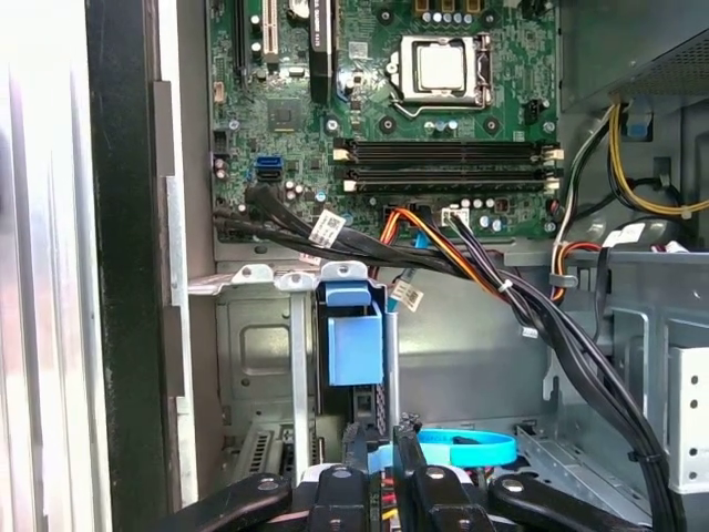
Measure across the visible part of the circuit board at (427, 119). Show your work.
Actual span ≈ 24.6 cm
Edge pixels: (213, 119), (556, 119)
Span in the image = 556 − 213 = 343 px
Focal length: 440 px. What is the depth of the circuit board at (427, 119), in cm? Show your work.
Distance from the camera = focal length × actual span ÷ span in the image = 440 × 24.6 ÷ 343 = 31.6 cm
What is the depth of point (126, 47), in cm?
13.9
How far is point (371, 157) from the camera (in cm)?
29.5
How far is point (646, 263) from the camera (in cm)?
23.7
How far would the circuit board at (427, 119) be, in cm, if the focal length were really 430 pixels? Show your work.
Distance from the camera = focal length × actual span ÷ span in the image = 430 × 24.6 ÷ 343 = 30.8 cm
